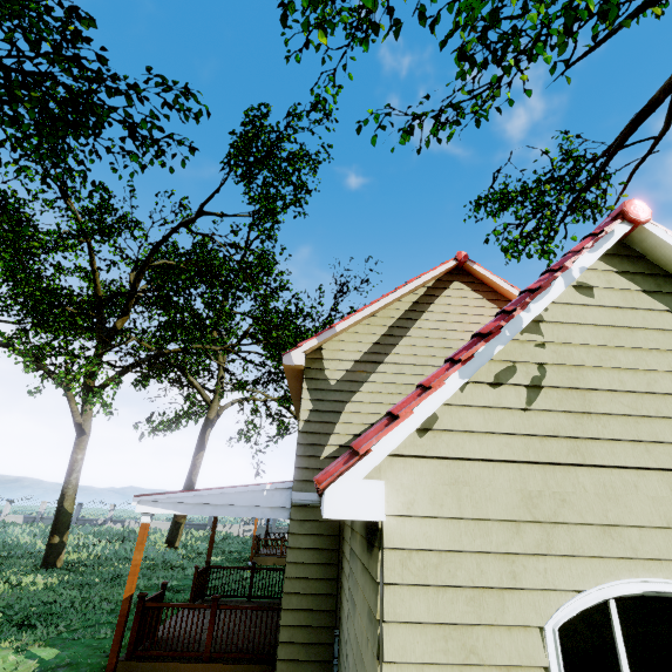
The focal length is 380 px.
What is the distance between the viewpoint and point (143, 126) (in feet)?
15.0

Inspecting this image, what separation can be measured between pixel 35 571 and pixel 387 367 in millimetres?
18340

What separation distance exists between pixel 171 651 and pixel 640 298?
973 cm

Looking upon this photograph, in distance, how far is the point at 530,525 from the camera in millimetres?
3237

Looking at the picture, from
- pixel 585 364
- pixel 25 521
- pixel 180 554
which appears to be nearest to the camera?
pixel 585 364

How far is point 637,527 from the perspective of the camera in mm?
3263

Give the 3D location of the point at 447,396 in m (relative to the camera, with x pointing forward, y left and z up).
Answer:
(3.39, -1.02, -0.56)

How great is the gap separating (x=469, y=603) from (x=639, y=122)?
616 inches

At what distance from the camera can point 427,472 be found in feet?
11.2

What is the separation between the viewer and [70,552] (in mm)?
19794

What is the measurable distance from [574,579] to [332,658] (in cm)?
567

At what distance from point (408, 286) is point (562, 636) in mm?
7684

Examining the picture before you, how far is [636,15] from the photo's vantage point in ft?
23.4

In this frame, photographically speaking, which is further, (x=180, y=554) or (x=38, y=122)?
(x=180, y=554)

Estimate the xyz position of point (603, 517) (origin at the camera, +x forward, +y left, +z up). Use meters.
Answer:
(3.27, -2.38, -1.62)

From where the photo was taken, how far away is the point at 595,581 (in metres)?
3.08

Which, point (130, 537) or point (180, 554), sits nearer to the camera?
point (180, 554)

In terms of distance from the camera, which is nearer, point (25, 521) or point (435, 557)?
point (435, 557)

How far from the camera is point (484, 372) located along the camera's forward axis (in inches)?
150

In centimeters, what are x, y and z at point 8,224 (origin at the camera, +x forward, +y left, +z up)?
(2617, 2218, 756)

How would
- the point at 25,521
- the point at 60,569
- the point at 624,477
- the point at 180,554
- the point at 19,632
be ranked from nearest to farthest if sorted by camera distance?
the point at 624,477, the point at 19,632, the point at 60,569, the point at 180,554, the point at 25,521

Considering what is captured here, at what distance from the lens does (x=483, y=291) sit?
1007cm

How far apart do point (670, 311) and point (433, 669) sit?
4422 millimetres
